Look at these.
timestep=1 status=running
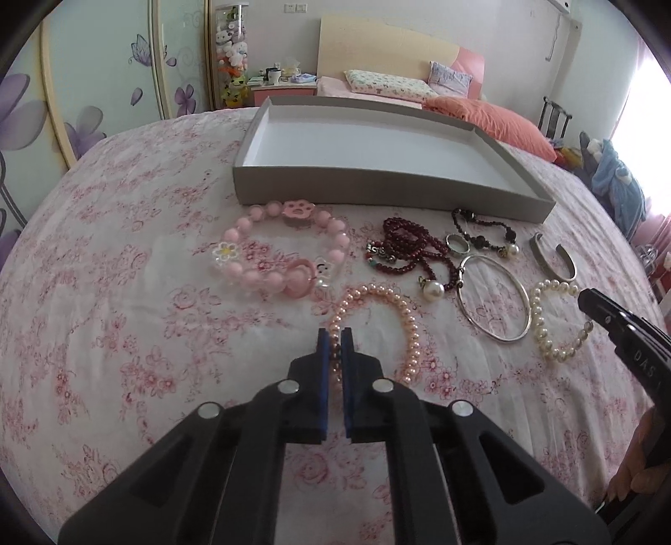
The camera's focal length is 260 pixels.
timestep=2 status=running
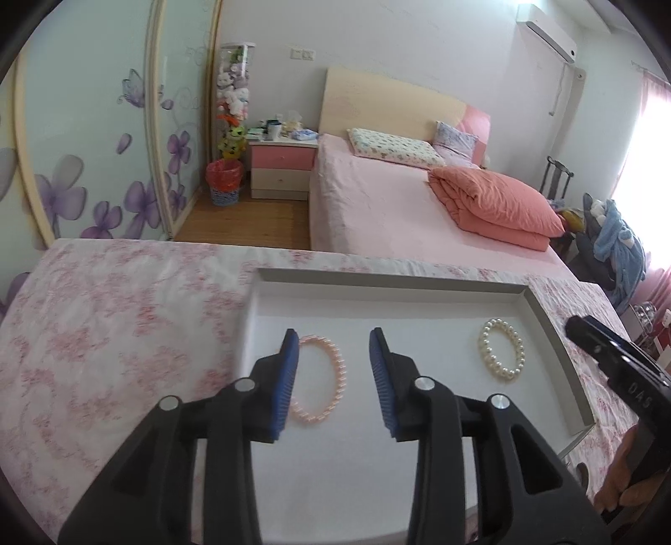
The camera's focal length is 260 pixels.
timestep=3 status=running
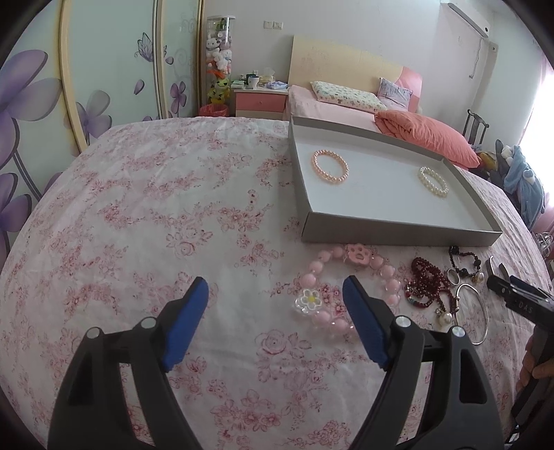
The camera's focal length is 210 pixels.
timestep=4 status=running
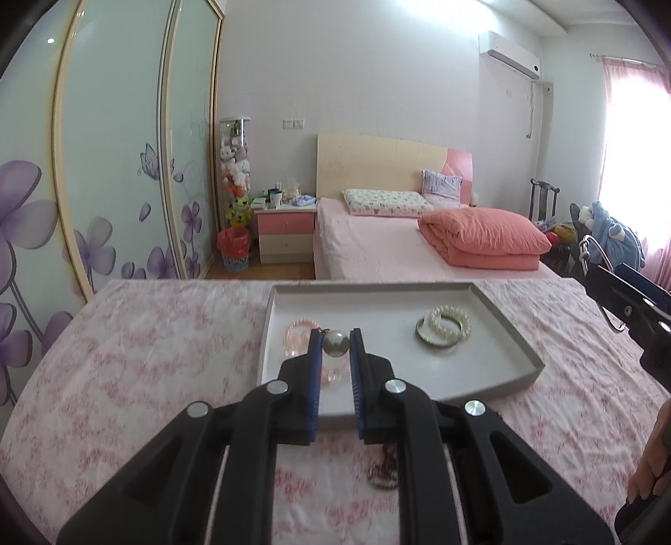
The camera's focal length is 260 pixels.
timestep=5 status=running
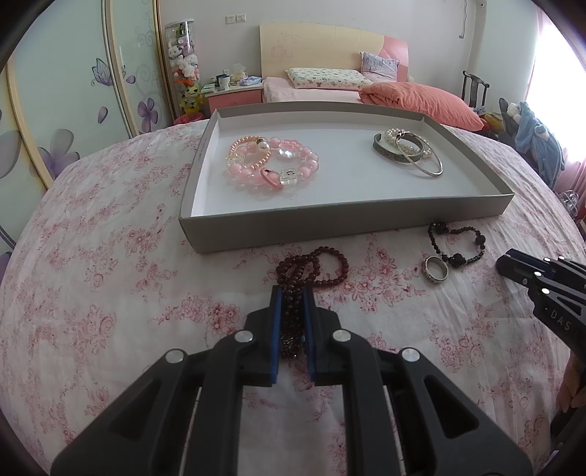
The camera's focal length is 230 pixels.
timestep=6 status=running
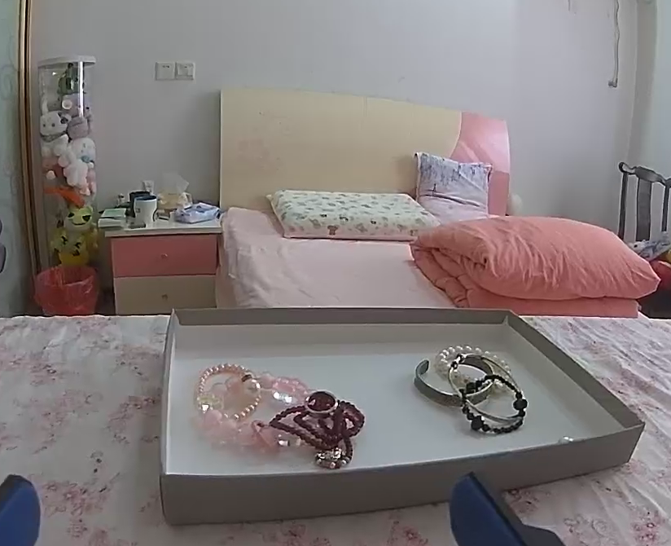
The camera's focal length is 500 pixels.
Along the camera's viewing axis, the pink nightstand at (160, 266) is 192.4 cm out.
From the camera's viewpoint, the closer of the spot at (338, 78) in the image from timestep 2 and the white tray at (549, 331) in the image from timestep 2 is the white tray at (549, 331) in the image from timestep 2.
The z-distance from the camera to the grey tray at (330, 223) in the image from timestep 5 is 14.1 cm.
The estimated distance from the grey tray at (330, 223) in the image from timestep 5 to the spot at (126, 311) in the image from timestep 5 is 15.0 cm.
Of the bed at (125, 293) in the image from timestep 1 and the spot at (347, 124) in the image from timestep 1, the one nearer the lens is the bed at (125, 293) in the image from timestep 1.
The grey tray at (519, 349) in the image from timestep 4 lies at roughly 27.4 cm from the camera.
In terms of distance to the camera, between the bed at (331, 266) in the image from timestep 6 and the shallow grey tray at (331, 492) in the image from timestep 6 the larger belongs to the bed.
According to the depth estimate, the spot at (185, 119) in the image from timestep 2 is 121.2 cm from the camera.
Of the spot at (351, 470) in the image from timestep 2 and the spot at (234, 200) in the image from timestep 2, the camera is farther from the spot at (234, 200) in the image from timestep 2.
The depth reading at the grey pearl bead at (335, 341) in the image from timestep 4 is 12.0 cm.
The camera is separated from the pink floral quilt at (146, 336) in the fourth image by 28.6 cm.
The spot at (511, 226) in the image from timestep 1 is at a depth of 21.4 cm.
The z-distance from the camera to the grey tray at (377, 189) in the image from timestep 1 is 18.5 cm.
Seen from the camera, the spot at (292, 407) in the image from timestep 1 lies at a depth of 6.8 cm.
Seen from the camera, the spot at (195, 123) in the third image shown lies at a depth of 32.4 cm.
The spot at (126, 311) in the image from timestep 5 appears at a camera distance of 11.6 cm.
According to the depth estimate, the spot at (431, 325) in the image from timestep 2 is 23.6 cm from the camera.
